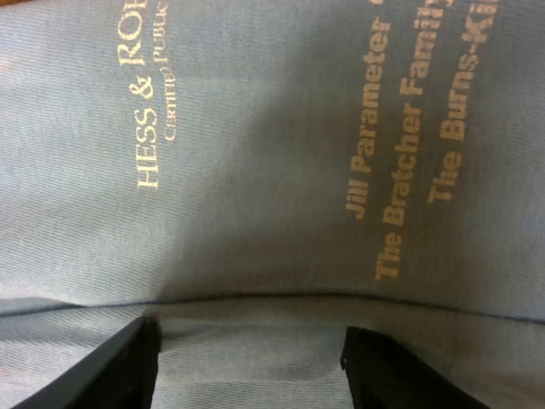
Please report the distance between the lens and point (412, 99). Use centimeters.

8 cm.

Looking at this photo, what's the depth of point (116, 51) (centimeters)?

9 cm.

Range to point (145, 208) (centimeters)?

10 cm.

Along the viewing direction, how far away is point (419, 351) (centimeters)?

9 cm.

